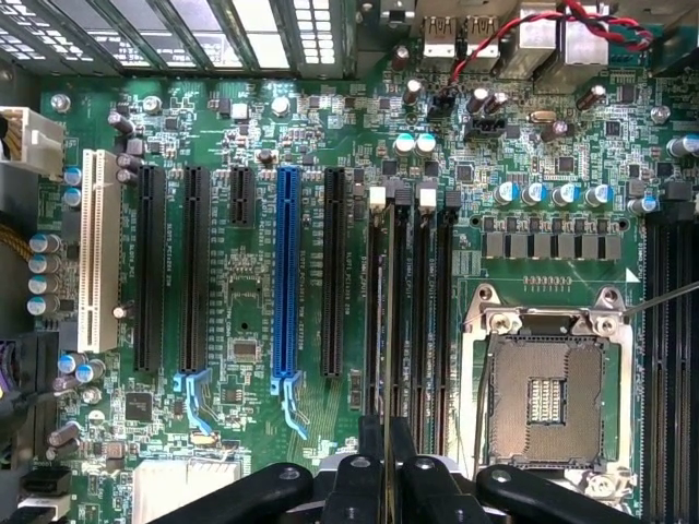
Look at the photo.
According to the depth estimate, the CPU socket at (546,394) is 191 millimetres from the camera.
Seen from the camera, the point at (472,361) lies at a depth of 192 millimetres.
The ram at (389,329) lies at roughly 189 millimetres from the camera.
